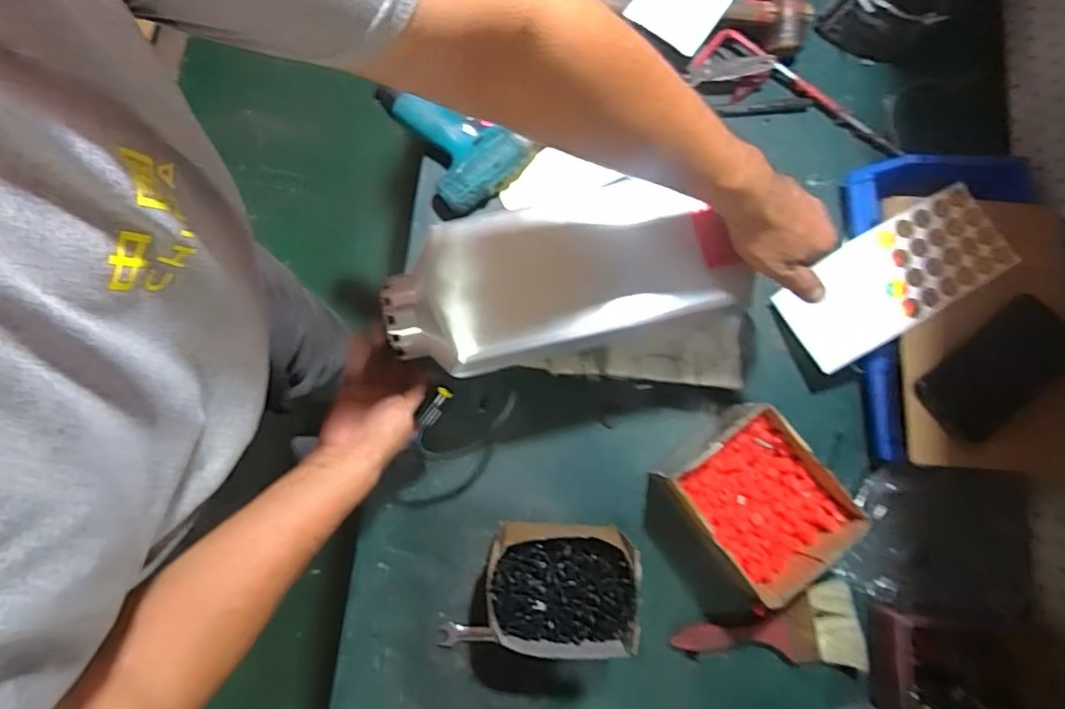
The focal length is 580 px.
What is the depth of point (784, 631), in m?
0.604
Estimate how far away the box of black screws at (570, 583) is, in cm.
59.9
